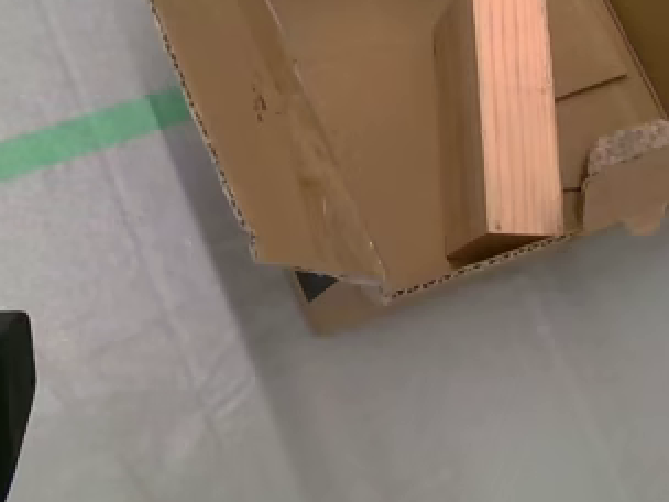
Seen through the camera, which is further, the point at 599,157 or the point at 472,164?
the point at 599,157

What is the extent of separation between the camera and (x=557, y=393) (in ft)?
1.385

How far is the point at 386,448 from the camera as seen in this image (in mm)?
397

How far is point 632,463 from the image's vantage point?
0.422 m

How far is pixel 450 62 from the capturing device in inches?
16.41

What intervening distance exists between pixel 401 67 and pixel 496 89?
74 millimetres

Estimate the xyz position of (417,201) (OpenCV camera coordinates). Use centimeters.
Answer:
(3.9, -2.4, 42.2)

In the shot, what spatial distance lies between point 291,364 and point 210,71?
17.5 cm

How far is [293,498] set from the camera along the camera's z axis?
38.2 cm

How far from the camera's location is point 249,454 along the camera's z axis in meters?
0.382

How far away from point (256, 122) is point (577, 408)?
23.7 cm

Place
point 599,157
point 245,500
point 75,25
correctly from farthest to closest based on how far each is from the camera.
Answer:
point 599,157 → point 75,25 → point 245,500

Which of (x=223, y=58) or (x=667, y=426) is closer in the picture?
(x=223, y=58)

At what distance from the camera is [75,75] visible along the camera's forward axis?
40.3 cm

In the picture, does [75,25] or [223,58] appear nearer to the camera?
[223,58]

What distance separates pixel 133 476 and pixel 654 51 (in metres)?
0.337

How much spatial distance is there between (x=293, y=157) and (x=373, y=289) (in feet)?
0.178

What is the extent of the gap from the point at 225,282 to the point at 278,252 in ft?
0.511

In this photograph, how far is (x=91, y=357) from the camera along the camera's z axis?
37.5 cm

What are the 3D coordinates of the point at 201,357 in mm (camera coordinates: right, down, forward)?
(-60, 48, 387)

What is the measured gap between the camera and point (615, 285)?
17.44 inches

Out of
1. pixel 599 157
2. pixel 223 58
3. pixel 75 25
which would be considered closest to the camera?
pixel 223 58

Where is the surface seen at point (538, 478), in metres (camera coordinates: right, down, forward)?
(0.093, 0.104, 0.410)
